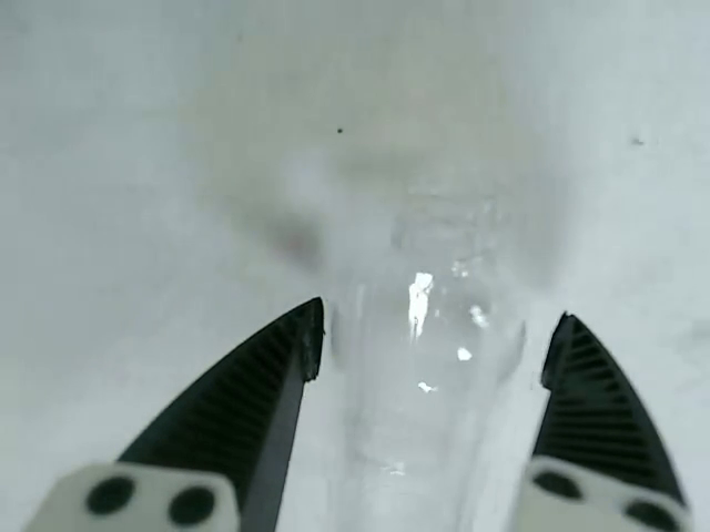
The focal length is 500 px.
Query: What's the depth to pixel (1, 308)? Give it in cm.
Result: 16.7
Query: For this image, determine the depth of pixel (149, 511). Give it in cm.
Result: 6.9
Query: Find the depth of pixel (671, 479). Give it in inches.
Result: 3.0
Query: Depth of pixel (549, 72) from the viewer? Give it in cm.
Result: 11.7
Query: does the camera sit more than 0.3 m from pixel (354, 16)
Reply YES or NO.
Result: NO
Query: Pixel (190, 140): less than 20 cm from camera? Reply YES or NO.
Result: YES
